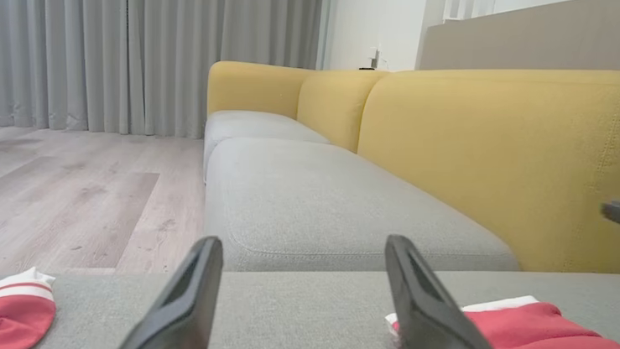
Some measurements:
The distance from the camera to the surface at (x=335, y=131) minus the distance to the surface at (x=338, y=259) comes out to 1.4 meters.
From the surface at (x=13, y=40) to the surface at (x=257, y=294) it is 3.8 meters.
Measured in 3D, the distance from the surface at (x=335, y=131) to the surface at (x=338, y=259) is 1.4 meters.
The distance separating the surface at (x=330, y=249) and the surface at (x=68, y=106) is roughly 3.6 meters.
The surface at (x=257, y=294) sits 0.4 meters from the camera.
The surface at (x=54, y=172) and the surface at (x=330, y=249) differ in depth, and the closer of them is the surface at (x=330, y=249).
